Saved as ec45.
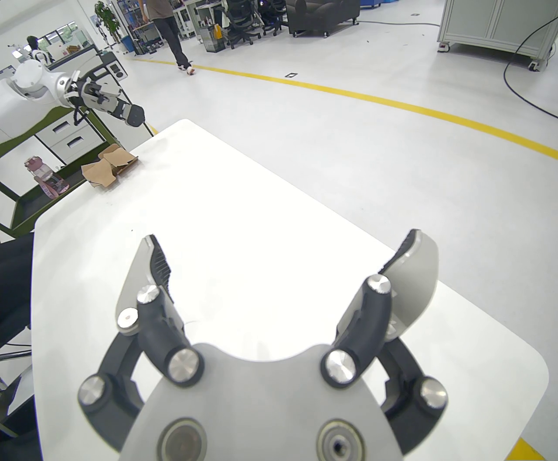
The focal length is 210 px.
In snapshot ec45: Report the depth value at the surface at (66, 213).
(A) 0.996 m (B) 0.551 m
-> B
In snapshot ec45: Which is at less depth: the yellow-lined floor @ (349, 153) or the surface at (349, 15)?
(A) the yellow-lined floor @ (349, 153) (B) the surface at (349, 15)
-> A
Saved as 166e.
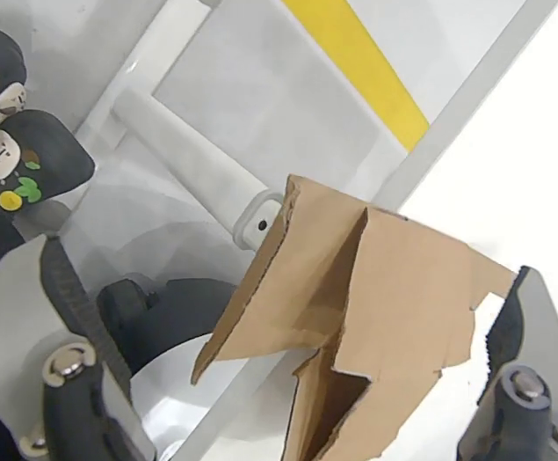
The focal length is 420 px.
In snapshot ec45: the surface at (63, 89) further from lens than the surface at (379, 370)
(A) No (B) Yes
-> B
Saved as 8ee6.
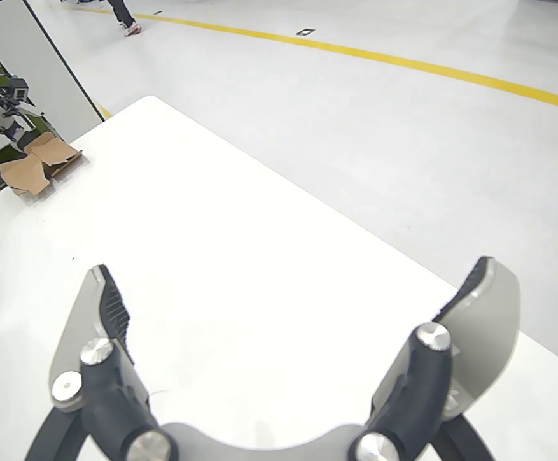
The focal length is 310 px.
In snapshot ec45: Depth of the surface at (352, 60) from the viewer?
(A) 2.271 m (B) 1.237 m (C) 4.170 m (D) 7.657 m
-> A
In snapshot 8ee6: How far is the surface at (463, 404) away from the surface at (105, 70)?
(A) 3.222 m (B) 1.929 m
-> A
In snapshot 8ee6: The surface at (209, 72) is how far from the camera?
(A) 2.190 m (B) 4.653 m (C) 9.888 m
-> A
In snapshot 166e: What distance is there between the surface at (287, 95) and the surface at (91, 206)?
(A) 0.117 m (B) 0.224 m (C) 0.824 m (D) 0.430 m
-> D
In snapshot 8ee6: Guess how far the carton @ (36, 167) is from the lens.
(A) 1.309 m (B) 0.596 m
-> B
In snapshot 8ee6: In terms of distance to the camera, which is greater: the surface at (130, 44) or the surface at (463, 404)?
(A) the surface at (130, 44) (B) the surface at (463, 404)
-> A
